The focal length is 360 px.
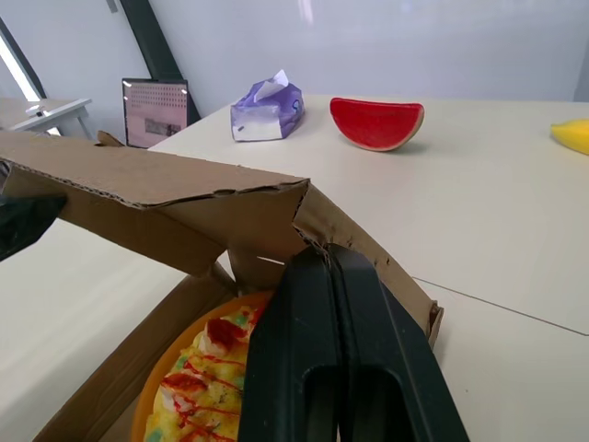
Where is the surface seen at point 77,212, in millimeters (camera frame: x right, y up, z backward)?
(-127, 7, -212)

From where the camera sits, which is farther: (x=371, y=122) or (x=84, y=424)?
(x=371, y=122)

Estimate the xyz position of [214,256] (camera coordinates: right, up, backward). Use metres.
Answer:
(-0.060, -0.025, -0.277)

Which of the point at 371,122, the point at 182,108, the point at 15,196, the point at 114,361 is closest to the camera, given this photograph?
the point at 15,196

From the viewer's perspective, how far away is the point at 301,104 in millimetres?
620

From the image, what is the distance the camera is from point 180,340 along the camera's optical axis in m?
0.253

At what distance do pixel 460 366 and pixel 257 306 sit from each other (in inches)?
5.58

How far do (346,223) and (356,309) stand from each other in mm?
40

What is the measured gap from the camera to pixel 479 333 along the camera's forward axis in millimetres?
248

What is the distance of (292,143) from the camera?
1.894ft

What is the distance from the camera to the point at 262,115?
57.5 cm

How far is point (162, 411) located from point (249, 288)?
0.108 m

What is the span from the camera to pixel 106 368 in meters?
0.253

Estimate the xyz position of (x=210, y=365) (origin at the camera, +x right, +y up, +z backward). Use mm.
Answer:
(-55, -93, -238)

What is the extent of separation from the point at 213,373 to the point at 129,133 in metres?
0.934

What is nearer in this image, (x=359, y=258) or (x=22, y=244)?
(x=359, y=258)

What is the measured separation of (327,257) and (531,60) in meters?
0.744

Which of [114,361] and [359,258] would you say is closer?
[359,258]

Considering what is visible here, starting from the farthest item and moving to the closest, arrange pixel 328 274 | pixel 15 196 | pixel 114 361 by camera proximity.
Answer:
pixel 114 361 > pixel 15 196 > pixel 328 274

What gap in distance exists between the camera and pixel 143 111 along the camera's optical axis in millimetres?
957

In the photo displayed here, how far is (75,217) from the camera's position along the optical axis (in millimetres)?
214

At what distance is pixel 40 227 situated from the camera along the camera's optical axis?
0.675 ft

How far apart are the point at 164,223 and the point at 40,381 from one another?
7.75 inches
